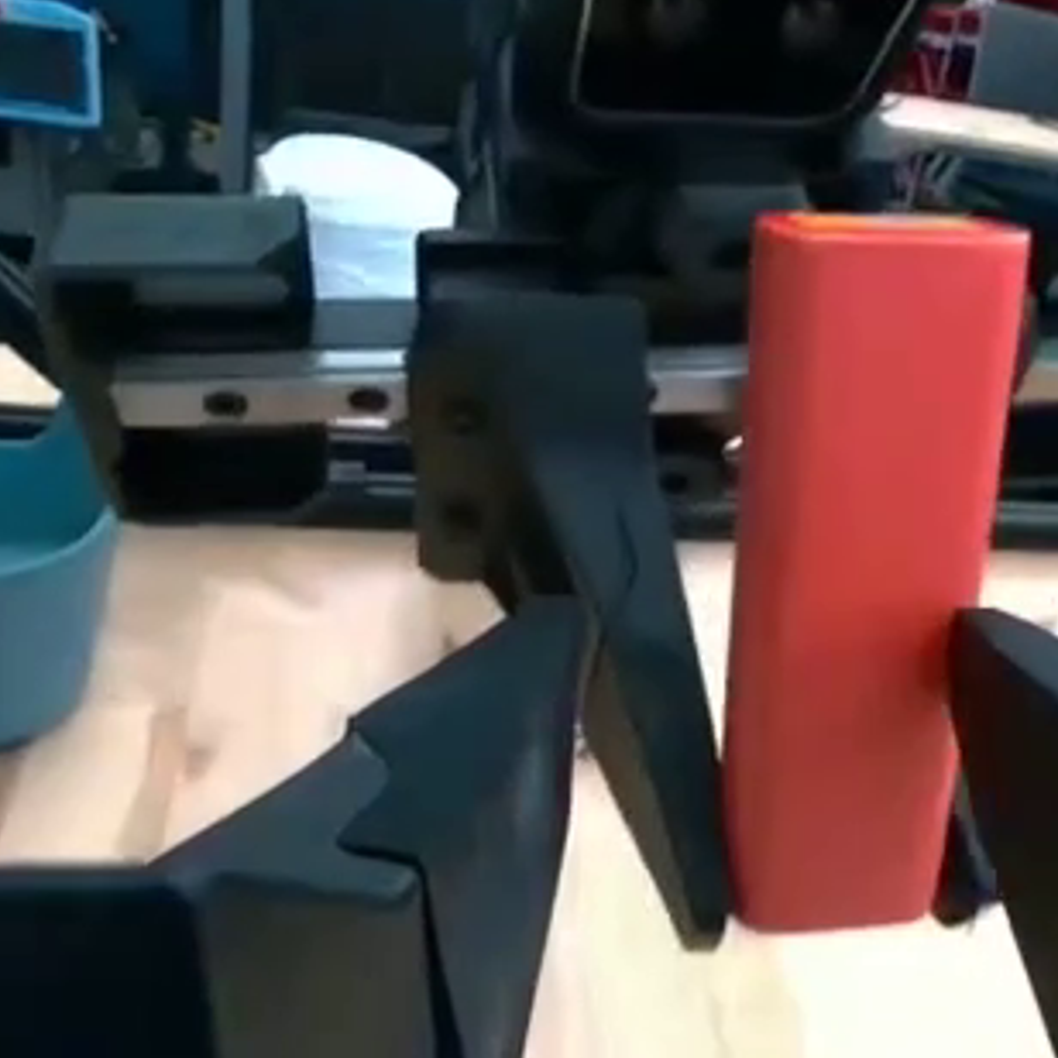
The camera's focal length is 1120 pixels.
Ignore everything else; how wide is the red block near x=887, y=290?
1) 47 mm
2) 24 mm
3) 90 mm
2
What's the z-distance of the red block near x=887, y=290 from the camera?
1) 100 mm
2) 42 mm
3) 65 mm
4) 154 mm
1
